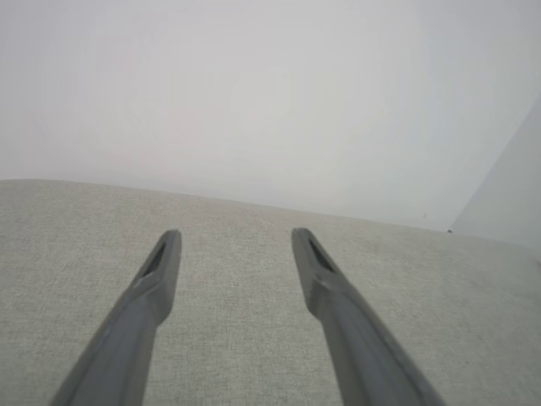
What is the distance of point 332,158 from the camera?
62.2 cm

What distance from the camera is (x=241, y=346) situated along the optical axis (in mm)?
221

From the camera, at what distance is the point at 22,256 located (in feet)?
0.783

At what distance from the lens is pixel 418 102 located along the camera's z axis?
59.5 cm

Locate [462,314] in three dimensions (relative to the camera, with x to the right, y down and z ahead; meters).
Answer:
(0.211, 0.123, 0.328)

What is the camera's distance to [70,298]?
21.5 cm

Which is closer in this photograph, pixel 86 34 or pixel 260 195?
pixel 86 34

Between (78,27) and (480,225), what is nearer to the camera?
(78,27)

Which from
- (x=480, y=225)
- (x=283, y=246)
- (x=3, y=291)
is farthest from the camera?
(x=480, y=225)

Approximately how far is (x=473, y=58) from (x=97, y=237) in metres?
0.730

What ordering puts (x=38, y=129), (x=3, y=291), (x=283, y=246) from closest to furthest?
(x=3, y=291)
(x=283, y=246)
(x=38, y=129)

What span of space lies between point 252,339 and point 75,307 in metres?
0.147

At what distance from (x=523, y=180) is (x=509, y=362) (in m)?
0.694

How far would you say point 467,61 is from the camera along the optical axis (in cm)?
56.9

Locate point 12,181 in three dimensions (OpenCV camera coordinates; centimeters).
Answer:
(-38.1, -3.1, 36.2)

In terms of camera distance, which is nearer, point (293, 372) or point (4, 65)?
point (293, 372)

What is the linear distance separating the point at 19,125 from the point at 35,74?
0.103 meters

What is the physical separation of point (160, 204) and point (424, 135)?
578mm

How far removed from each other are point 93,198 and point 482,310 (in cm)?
50.3

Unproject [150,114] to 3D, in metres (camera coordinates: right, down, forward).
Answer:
(-0.222, -0.166, 0.491)

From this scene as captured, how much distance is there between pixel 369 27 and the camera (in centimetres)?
49.0

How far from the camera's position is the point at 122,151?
512 millimetres

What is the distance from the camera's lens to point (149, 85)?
18.29 inches
